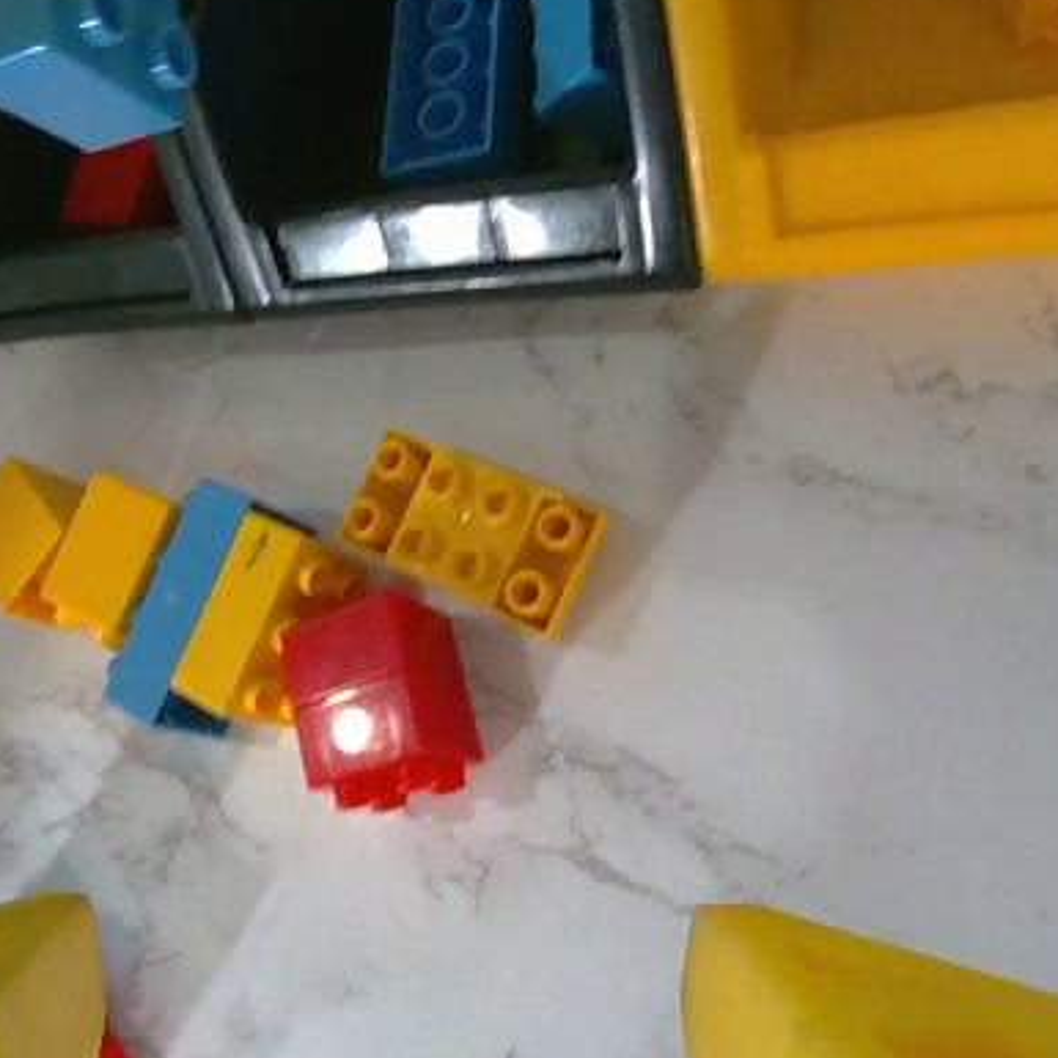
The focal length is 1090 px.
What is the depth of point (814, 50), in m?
0.258
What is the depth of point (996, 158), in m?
0.196
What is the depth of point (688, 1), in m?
0.199
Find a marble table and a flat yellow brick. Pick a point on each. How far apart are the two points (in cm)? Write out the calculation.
Marble table: pixel (938, 696), depth ≈ 21.5 cm
Flat yellow brick: pixel (476, 526), depth ≈ 25.3 cm
Difference in the image plane ≈ 9.6 cm
Depth difference = 25.3 − 21.5 = 3.8 cm
Distance = √(difference in the image plane² + depth difference²) = √(9.6² + 3.8²) = 10.3 cm
